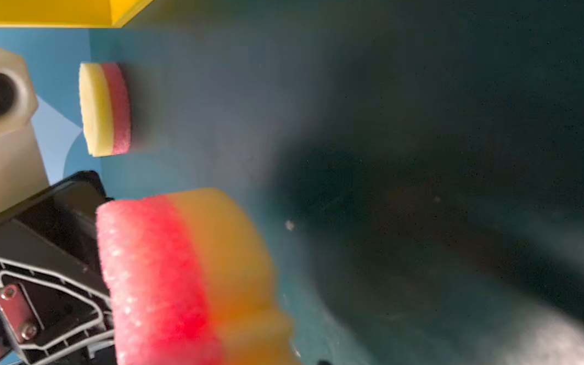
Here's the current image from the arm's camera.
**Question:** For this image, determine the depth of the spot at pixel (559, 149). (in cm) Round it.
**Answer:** Approximately 10 cm

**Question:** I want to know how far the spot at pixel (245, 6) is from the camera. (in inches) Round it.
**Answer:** Approximately 7 in

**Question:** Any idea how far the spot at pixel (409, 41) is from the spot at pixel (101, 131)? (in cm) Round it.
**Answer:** Approximately 35 cm

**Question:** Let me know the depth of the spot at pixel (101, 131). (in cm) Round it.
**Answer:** Approximately 37 cm

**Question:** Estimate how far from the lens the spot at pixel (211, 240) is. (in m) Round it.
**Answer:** Approximately 0.11 m

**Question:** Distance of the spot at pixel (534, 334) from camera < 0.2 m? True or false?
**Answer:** True

